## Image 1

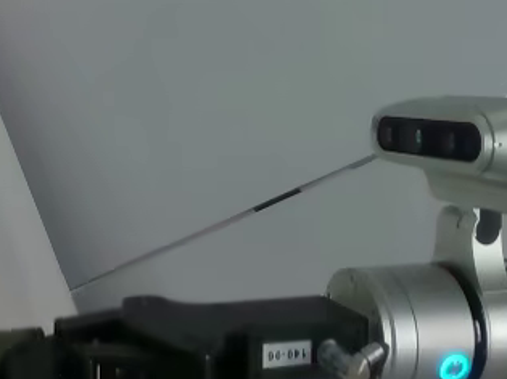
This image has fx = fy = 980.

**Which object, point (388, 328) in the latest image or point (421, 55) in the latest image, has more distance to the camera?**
point (421, 55) in the latest image

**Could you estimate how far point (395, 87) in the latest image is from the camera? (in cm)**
75.8

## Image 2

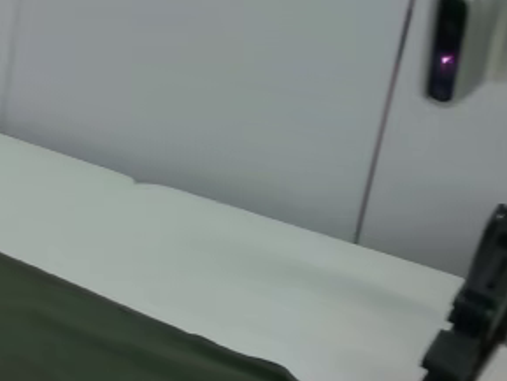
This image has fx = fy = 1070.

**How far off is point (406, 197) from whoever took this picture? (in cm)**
91.7

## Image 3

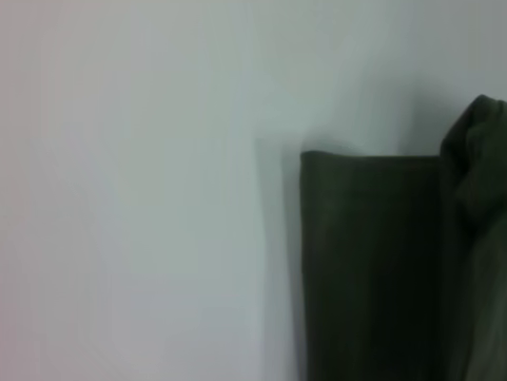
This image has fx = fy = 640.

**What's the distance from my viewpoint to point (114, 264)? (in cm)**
19.7

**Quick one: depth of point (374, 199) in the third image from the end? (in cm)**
76.1

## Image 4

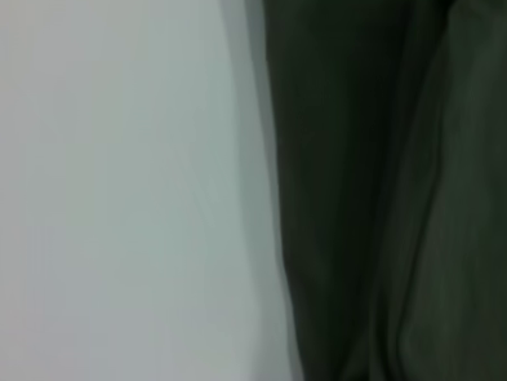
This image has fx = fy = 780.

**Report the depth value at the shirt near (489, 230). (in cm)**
23.6

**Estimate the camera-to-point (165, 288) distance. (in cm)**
20.2

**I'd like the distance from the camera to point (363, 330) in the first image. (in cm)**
43.5

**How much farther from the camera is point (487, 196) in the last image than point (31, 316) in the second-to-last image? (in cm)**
5.2

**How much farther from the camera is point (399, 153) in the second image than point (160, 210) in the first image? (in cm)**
13.3

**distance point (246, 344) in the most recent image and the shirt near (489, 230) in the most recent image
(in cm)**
8.3

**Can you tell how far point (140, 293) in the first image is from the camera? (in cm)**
78.1

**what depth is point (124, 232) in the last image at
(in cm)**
20.3

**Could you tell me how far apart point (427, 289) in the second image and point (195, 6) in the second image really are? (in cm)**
31.6

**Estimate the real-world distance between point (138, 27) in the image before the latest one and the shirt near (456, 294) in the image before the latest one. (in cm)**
13.9

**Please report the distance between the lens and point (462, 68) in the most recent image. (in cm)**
22.3

